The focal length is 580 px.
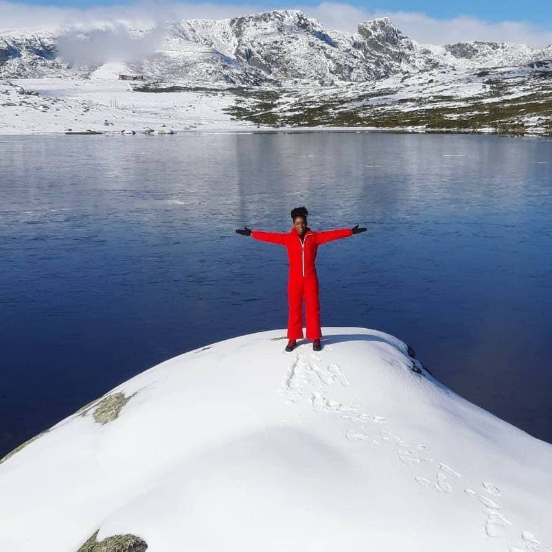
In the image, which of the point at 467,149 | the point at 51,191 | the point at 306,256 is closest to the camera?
the point at 306,256

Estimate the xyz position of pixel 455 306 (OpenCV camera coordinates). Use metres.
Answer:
(4.41, 0.75, 14.25)

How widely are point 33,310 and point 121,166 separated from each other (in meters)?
30.9

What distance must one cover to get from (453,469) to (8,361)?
30.7ft

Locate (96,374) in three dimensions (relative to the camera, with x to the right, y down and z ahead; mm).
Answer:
(-3491, 1916, 11291)

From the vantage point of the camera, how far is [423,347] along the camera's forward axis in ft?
39.7

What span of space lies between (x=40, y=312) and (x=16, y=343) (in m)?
1.65

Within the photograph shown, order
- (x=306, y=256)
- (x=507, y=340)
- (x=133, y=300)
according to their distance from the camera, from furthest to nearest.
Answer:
1. (x=133, y=300)
2. (x=507, y=340)
3. (x=306, y=256)

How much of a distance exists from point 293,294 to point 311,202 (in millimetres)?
19088

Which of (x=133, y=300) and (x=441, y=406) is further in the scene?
(x=133, y=300)

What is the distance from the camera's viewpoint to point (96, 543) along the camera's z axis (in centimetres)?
500

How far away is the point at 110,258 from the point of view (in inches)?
720

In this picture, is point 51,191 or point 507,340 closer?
point 507,340

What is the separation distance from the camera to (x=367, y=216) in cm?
2438

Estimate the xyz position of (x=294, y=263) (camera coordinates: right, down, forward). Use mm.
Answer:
(287, -193, 8805)

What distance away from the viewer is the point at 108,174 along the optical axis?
38.5 meters

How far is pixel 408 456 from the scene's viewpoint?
5.75m

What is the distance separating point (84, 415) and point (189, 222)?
1579 centimetres

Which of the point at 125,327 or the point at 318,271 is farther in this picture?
the point at 318,271

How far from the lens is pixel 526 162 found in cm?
4289

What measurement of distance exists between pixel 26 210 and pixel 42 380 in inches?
651

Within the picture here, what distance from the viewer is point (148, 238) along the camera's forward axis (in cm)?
2076

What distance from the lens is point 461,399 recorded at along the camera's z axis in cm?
804
